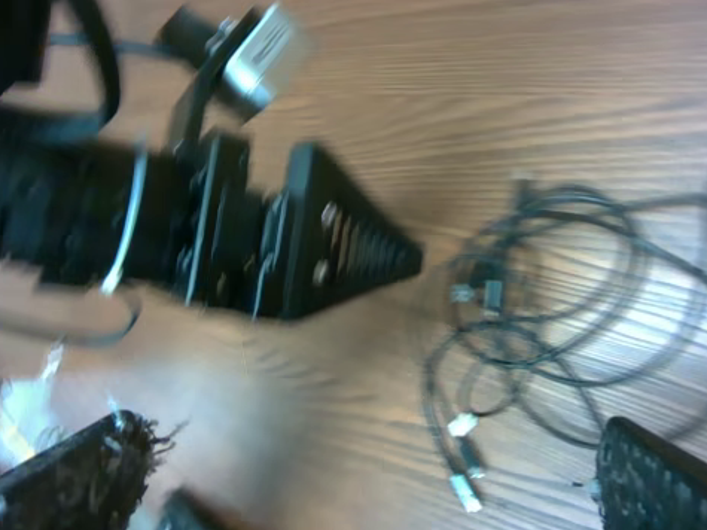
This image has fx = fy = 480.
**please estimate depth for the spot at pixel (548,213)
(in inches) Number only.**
14.5

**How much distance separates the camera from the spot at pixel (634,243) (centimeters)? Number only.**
32.7

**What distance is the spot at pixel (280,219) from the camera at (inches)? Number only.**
6.7

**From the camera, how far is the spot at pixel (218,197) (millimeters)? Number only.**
172

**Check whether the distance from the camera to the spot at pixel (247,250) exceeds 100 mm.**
yes

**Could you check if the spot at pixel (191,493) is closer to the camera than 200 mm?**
no

